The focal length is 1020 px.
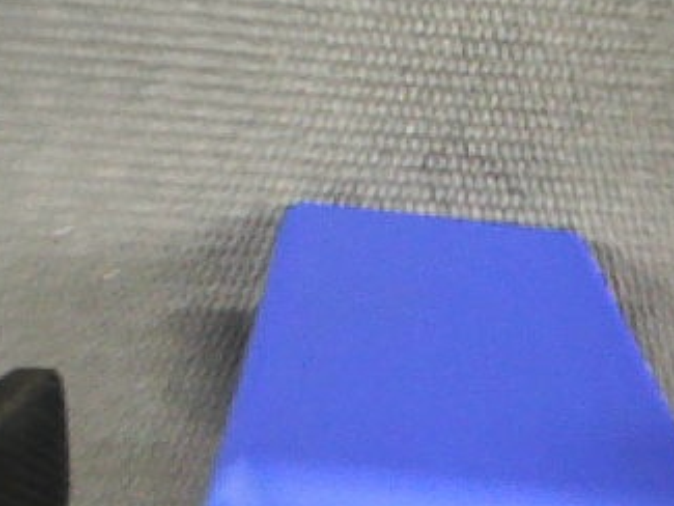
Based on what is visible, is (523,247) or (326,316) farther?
(523,247)

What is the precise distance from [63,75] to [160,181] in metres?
0.020

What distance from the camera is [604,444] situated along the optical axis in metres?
0.097

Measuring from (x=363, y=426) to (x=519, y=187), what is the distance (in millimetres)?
64

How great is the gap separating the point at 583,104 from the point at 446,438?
0.067 m

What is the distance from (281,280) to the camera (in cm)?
12.3

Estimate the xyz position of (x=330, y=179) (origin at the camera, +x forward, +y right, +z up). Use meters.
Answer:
(0.151, -0.001, 0.011)

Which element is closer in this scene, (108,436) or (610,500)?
(610,500)

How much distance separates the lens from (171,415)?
16.6 cm

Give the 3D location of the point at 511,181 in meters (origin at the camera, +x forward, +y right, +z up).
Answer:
(0.149, 0.026, 0.011)

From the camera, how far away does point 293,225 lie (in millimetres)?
140

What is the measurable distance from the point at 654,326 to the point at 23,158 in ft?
0.318

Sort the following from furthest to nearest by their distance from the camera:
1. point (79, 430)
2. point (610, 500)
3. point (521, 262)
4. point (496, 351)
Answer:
1. point (79, 430)
2. point (521, 262)
3. point (496, 351)
4. point (610, 500)

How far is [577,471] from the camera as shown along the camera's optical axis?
93 millimetres

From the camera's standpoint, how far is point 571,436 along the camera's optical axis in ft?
0.322

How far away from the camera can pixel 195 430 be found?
16.7 centimetres

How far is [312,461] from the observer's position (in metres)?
0.090

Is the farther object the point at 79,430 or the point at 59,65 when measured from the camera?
the point at 79,430

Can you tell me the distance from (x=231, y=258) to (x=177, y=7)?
3.8 cm

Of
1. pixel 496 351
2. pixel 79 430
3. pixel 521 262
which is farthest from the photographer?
pixel 79 430

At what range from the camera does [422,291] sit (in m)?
0.125

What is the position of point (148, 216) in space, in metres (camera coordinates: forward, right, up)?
(0.155, -0.028, 0.005)
